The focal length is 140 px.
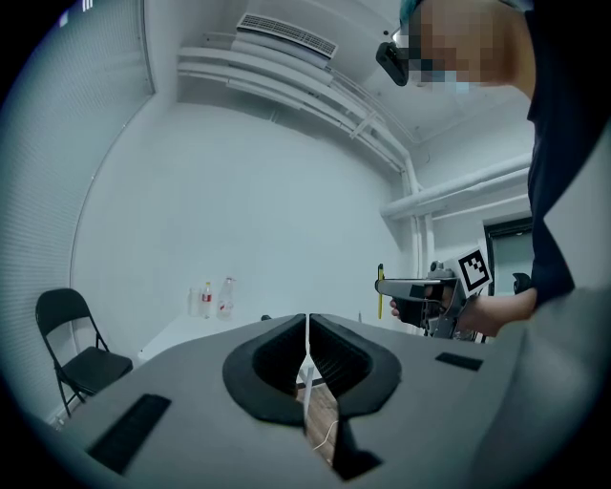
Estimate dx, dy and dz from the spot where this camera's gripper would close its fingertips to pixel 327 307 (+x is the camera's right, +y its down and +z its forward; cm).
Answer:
(18.8, 52.7, 114.1)

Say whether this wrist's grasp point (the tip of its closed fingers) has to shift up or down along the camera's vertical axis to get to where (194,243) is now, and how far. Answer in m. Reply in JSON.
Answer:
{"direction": "up", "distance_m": 0.059}

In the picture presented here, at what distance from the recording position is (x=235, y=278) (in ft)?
3.134

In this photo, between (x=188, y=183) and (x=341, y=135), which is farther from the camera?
(x=341, y=135)

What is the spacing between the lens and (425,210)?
142.4 cm

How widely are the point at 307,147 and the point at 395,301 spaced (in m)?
1.687

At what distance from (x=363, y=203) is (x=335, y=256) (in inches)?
31.78

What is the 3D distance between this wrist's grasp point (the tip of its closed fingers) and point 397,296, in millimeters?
185

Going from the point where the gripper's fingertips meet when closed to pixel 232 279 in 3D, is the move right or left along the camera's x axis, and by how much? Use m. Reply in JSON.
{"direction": "left", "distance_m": 0.530}

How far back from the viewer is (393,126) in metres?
1.491

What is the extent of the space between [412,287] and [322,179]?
57.15 inches

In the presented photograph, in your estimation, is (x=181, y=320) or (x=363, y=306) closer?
(x=181, y=320)

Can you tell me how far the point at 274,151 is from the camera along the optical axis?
124.3cm

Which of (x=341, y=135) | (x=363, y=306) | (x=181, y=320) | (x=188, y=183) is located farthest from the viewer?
(x=341, y=135)

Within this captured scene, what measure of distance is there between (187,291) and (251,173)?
1.042 meters

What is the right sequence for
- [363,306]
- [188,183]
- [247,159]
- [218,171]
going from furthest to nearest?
1. [363,306]
2. [247,159]
3. [218,171]
4. [188,183]

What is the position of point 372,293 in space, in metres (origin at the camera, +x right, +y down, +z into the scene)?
(0.767, 0.579, 1.536)

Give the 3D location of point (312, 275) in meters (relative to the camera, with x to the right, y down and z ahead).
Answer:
(0.053, 0.276, 1.231)

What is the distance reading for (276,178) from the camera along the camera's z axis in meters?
1.212

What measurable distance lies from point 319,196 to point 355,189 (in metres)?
0.577

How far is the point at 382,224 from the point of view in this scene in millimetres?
1796

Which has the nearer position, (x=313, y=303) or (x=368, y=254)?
(x=313, y=303)

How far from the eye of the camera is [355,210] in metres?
1.591

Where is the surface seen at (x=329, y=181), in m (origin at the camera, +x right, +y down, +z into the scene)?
(0.253, -0.676, 1.484)

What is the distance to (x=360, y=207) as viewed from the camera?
1.639 m

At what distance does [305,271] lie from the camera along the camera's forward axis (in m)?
1.203

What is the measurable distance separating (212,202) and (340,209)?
1194mm
